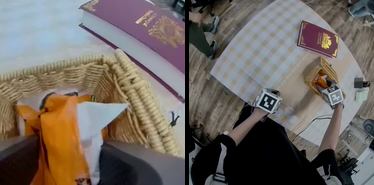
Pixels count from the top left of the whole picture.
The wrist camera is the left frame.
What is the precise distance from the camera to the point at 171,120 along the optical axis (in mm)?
186

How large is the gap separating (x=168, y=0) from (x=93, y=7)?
3.464m

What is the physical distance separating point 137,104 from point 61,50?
18.3cm

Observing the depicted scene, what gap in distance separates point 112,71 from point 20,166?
10.7 centimetres

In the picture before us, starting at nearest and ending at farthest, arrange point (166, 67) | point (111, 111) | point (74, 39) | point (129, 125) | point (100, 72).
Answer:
point (111, 111) → point (129, 125) → point (100, 72) → point (166, 67) → point (74, 39)

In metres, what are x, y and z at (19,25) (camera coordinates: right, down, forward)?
(-0.177, -0.165, 0.243)

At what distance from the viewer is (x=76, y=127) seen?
0.261ft

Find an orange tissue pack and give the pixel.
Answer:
(51, 139)

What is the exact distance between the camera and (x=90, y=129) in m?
0.081

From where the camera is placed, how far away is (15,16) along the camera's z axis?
0.855 feet

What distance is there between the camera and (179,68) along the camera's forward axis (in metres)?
0.186

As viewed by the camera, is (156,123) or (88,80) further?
(88,80)

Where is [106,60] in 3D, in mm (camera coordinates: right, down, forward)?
(13, -31, 117)

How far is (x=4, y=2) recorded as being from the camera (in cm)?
29.0

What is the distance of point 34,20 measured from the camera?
25.8 centimetres

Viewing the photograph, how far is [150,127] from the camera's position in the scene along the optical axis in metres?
0.092

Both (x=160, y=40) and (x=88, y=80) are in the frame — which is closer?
(x=88, y=80)

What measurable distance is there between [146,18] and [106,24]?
0.296 feet
